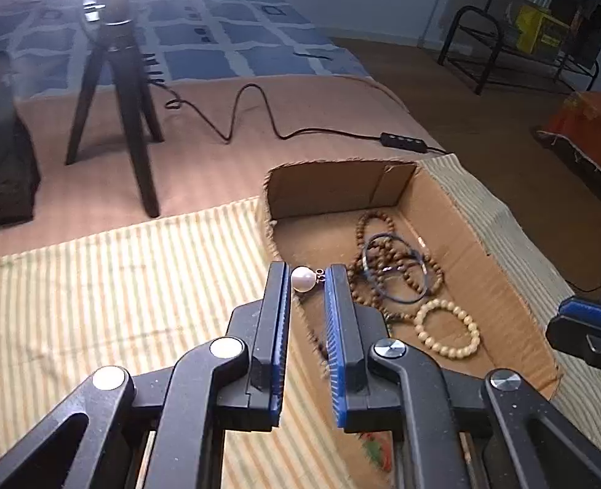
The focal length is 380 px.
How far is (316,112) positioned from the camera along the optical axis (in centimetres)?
50.3

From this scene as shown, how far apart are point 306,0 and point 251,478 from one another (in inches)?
69.19

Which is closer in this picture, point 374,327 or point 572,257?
point 374,327

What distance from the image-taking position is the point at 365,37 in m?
1.714

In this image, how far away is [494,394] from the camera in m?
0.066

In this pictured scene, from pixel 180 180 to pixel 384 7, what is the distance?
5.764 feet

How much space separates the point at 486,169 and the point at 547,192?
267mm

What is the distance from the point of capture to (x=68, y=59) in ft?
1.610

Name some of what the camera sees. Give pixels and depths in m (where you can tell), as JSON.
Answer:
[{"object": "pearl", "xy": [303, 281]}, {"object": "striped cloth", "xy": [26, 313], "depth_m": 0.233}, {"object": "tripod", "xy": [131, 109], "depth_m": 0.281}]

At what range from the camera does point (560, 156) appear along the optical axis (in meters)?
1.334

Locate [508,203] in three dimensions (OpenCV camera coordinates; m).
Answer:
(0.635, -0.104, 1.032)

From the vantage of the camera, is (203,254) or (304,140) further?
(304,140)

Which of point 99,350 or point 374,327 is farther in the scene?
point 99,350

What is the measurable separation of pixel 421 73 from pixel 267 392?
71.02 inches

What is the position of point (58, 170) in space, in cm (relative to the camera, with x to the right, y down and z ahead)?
(-25.5, -6.7, 33.4)

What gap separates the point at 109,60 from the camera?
0.251 m

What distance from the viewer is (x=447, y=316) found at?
31.5 cm

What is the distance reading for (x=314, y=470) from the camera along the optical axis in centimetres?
21.9
